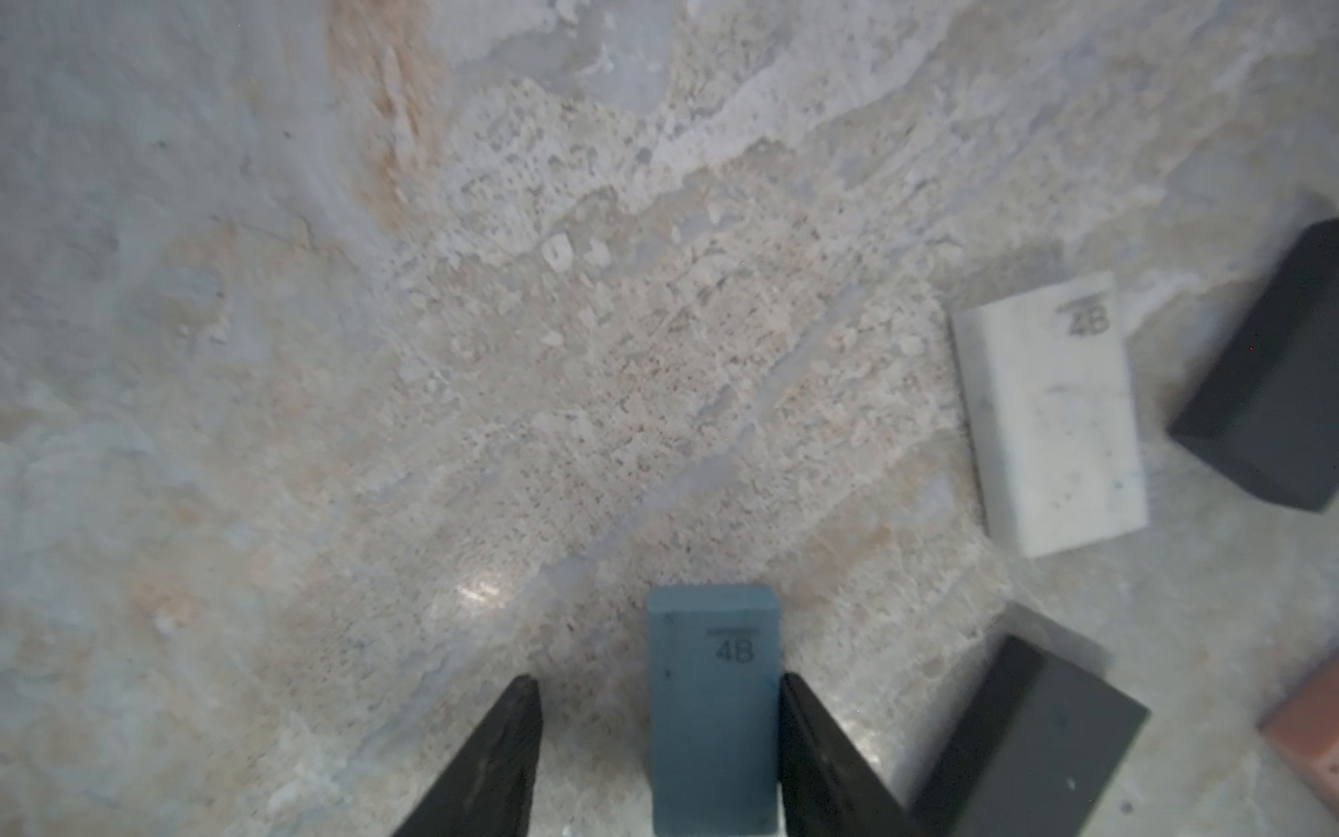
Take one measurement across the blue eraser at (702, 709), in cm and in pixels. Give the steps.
Physical size ≈ 2.3 cm
Endpoints: (651, 711), (778, 708)
Size in pixels = √((778 - 651)² + (711 - 708)²) = 127 px
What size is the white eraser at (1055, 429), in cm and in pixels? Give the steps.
Physical size ≈ 4.4 cm
Endpoints: (1030, 291), (1076, 546)
Size in pixels = √((1076 - 1030)² + (546 - 291)²) = 259 px
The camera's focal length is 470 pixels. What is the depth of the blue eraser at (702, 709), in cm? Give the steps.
Depth = focal length · physical size / size in pixels = 470 · 2.3 / 127 = 8.5 cm
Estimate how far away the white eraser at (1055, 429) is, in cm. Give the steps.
Depth = focal length · physical size / size in pixels = 470 · 4.4 / 259 = 8.0 cm
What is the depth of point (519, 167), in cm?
8.8
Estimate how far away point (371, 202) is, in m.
0.088
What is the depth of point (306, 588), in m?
0.095
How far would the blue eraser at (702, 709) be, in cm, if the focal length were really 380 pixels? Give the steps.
Depth = focal length · physical size / size in pixels = 380 · 2.3 / 127 = 6.9 cm
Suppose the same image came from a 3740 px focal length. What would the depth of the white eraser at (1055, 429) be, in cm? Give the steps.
Depth = focal length · physical size / size in pixels = 3740 · 4.4 / 259 = 63.5 cm
